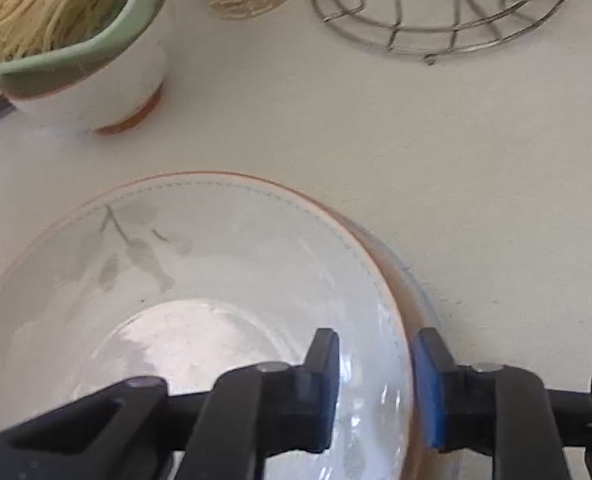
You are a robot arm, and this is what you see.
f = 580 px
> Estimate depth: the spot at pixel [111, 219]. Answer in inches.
~8.3 in
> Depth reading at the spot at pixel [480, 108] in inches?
~11.0 in
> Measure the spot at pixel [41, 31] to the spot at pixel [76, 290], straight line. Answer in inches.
~5.8 in
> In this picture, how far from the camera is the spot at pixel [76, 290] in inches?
~8.6 in
